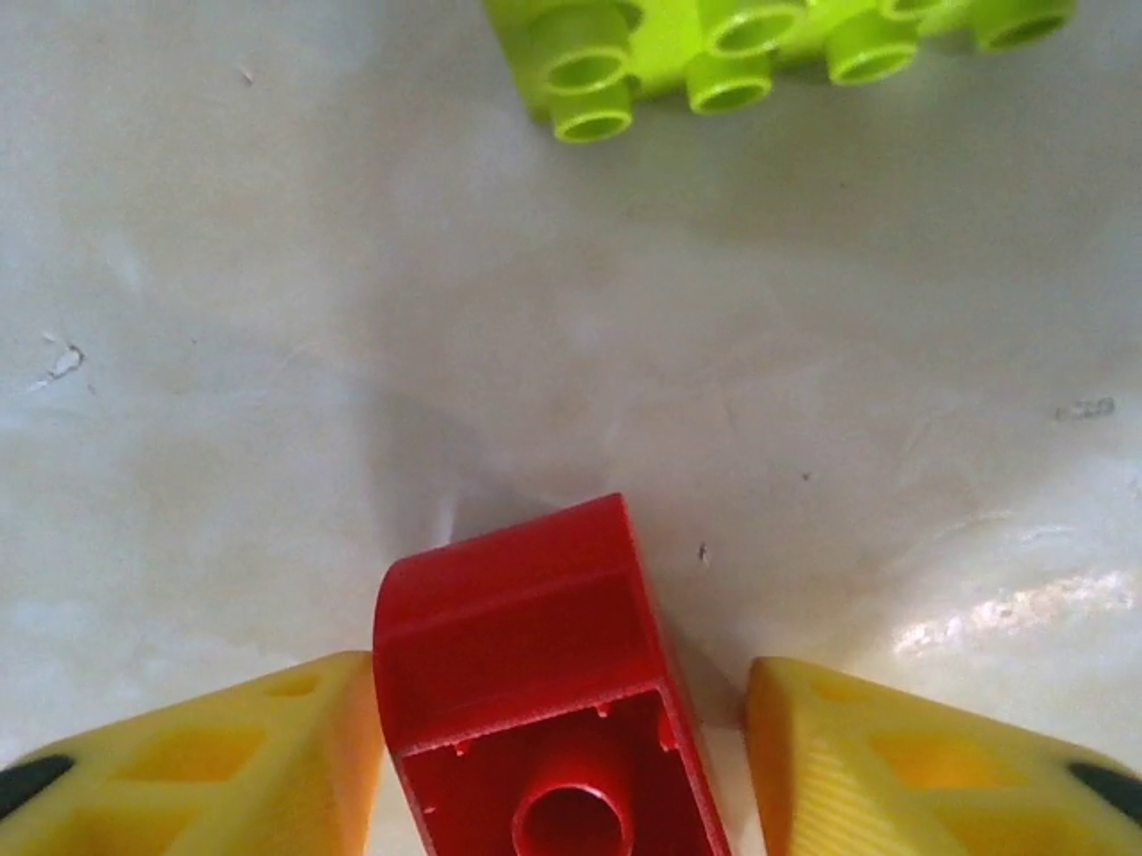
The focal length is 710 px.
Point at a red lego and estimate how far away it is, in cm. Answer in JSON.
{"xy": [537, 721], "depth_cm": 8.5}
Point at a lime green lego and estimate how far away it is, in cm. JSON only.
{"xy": [584, 57], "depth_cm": 6.9}
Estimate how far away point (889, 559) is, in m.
0.091
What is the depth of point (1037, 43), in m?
0.083
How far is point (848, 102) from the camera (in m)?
0.086
